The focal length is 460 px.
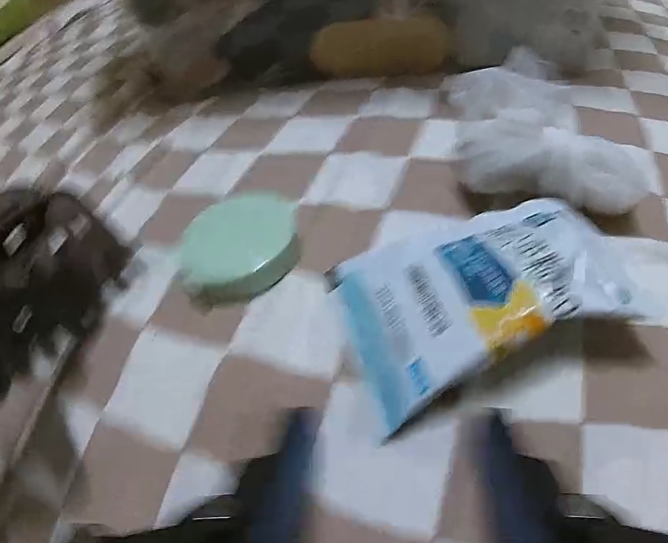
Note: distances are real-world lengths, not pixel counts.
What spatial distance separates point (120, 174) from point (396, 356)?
0.217 metres

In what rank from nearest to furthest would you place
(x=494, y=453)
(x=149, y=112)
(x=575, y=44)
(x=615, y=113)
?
1. (x=494, y=453)
2. (x=615, y=113)
3. (x=575, y=44)
4. (x=149, y=112)

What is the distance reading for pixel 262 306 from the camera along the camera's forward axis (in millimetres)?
162

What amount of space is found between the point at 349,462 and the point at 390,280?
5.5 cm

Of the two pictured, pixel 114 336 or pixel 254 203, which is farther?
pixel 254 203

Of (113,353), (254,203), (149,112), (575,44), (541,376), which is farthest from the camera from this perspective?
(149,112)

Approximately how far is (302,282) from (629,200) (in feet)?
0.411

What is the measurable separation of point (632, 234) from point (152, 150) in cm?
26.7

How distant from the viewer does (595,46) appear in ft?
0.900

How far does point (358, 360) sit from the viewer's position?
0.453 feet

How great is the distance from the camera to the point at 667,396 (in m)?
0.106

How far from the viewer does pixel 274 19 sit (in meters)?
0.269

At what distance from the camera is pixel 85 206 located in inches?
6.64

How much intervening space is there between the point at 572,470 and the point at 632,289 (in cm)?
6.0

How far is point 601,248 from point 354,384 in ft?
0.300

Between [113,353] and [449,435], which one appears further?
[113,353]

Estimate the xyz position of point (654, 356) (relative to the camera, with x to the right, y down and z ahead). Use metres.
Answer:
(0.099, 0.026, 0.116)

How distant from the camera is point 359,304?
0.141 m

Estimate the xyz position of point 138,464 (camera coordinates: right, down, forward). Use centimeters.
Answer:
(-6.4, 5.9, 12.8)

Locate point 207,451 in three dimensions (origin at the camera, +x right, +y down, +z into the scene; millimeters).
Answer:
(-40, 53, 127)

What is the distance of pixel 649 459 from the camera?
0.096 m

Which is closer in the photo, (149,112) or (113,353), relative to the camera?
(113,353)

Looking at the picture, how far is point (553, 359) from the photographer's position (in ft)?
0.407
